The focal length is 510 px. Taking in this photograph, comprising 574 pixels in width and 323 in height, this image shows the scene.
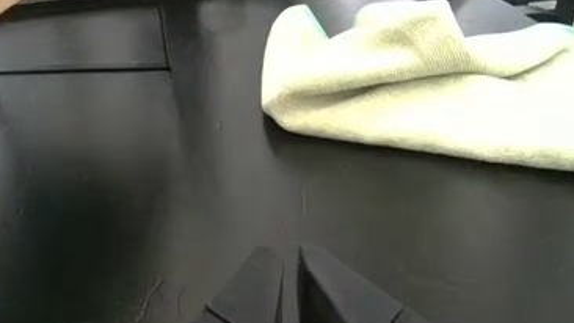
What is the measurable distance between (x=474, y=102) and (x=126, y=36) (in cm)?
38.1

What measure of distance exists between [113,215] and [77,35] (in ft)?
1.12

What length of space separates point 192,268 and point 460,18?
0.43 metres

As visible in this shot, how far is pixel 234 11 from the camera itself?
620 millimetres

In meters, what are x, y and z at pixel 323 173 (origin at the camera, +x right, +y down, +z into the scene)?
(0.024, 0.008, 0.344)

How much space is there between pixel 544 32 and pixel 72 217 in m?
0.41

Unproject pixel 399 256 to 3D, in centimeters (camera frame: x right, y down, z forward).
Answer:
(6.0, 5.2, 28.0)

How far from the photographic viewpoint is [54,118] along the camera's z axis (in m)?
0.41

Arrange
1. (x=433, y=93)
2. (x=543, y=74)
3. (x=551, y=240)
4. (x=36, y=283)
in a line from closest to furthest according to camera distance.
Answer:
1. (x=36, y=283)
2. (x=551, y=240)
3. (x=433, y=93)
4. (x=543, y=74)

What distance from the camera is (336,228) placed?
299 mm

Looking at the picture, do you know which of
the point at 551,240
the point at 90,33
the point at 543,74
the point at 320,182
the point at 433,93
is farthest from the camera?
the point at 90,33

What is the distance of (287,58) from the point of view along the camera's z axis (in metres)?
0.44

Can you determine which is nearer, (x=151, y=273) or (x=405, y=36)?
(x=151, y=273)

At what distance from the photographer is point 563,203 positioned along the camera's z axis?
0.32m

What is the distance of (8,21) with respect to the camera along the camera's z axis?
0.62 m

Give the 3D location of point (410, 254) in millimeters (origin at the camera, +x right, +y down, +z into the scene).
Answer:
(66, 51, 281)

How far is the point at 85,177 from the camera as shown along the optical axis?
34.4cm

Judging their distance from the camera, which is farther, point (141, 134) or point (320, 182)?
point (141, 134)

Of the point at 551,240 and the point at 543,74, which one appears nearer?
the point at 551,240

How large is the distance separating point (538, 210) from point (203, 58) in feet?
1.08

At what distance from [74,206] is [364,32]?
0.24 metres

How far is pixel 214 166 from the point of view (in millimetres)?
353

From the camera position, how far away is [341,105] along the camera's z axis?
37.2 centimetres
